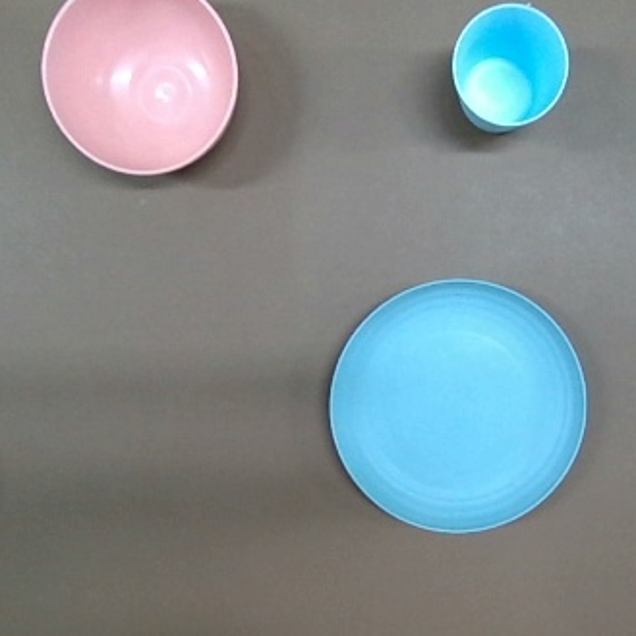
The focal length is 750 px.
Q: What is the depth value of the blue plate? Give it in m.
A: About 0.597 m
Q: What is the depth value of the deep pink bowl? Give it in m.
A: About 0.543 m
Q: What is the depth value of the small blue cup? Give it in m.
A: About 0.543 m
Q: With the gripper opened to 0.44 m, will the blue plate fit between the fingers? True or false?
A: True
